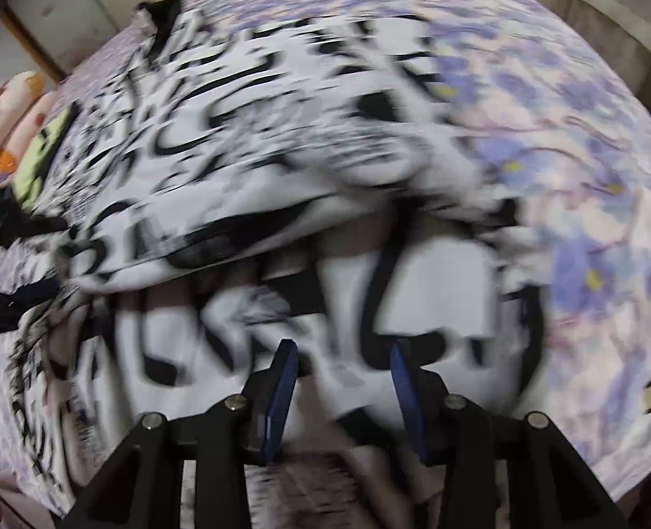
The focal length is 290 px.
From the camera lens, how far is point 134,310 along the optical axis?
171 millimetres

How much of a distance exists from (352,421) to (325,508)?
5.3 centimetres

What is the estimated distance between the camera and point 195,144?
0.175 m

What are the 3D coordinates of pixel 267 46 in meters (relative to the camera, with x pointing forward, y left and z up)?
(0.233, 0.065, 0.226)

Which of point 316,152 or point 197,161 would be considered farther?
point 197,161

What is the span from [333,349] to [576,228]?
163mm

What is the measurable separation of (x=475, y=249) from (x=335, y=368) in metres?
0.087

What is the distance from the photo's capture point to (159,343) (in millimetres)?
159

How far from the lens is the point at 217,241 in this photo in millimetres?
128

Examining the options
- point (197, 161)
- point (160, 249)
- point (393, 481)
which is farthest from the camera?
point (197, 161)

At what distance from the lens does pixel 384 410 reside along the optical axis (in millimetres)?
120

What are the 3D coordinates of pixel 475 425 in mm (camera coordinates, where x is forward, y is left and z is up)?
(61, -40, -43)

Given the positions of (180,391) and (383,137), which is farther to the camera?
(180,391)

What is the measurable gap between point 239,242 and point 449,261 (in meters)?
0.097

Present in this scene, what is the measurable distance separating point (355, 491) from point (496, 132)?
0.771ft

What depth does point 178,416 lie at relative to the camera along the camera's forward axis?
0.464 feet

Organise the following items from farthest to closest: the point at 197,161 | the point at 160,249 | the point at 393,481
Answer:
1. the point at 197,161
2. the point at 160,249
3. the point at 393,481

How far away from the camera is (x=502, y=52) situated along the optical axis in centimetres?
18.0

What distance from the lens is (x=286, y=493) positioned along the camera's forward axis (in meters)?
0.114

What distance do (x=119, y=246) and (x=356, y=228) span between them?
5.40 inches

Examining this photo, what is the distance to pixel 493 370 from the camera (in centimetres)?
10.4

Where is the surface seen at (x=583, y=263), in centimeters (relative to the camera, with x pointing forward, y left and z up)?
(11.9, -14.9, 0.2)

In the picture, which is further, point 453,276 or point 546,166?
point 546,166
